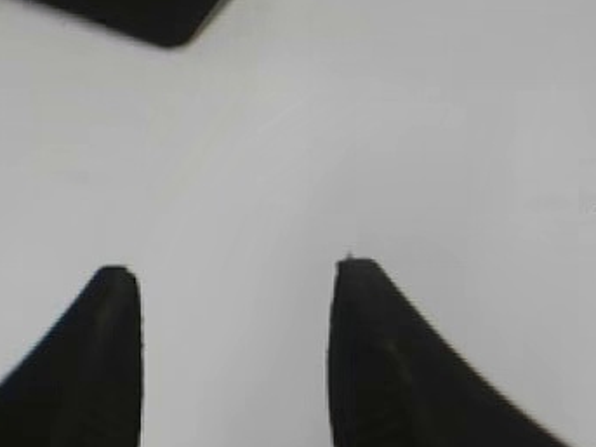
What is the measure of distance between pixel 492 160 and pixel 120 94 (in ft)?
0.596

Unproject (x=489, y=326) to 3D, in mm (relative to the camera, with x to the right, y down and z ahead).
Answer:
(81, 43, 373)

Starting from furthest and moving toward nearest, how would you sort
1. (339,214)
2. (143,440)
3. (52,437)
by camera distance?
(339,214) > (143,440) > (52,437)

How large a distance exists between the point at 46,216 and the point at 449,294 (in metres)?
0.181

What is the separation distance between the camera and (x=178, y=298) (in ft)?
1.198

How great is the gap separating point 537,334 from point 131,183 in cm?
18.9

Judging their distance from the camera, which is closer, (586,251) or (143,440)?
(143,440)

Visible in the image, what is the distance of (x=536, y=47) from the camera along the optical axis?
1.456 ft

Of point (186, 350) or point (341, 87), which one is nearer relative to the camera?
point (186, 350)

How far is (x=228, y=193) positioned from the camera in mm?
390

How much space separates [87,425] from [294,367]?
0.279 m

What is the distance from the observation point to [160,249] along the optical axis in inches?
14.73

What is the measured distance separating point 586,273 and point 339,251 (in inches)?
4.27

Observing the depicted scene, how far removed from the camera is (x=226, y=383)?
351 millimetres

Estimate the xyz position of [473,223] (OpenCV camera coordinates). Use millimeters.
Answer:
(79, 0, 394)

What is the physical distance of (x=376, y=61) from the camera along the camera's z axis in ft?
1.413

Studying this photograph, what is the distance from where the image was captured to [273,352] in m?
0.359

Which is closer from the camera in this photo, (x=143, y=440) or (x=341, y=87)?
(x=143, y=440)

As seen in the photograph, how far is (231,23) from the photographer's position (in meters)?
0.434

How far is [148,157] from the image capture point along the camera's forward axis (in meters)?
0.395

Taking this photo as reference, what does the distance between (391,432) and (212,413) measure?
0.264 metres

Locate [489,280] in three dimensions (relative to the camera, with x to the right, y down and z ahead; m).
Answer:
(0.083, 0.025, 0.382)

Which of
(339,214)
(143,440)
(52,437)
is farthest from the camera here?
(339,214)
